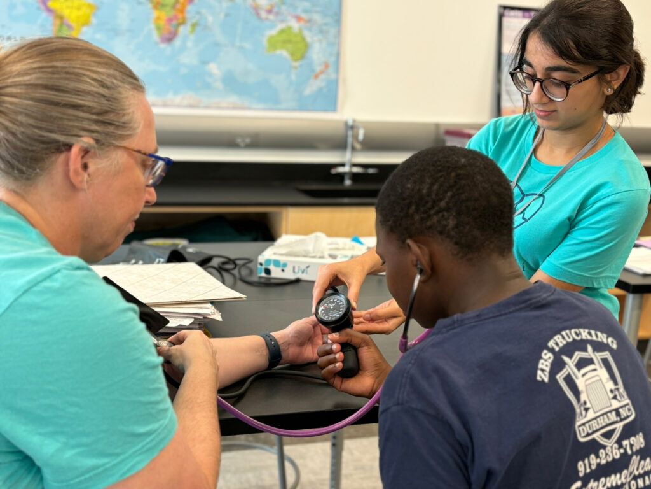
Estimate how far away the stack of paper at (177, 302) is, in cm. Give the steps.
Edge pixels: (91, 266), (245, 299)
True span: about 35.3 cm
Span in pixels = sqrt((245 - 91)^2 + (299 - 266)^2) = 157 px
Focal length: about 670 px
Distance from the camera = focal length * true span / span in pixels = 670 * 35.3 / 157 = 150.6 cm
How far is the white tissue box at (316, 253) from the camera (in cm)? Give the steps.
Edge pixels: (257, 274), (375, 238)
True span: about 33.9 cm
Span in pixels = sqrt((375 - 257)^2 + (274 - 238)^2) = 123 px
Distance from the camera = focal length * true span / span in pixels = 670 * 33.9 / 123 = 184.7 cm
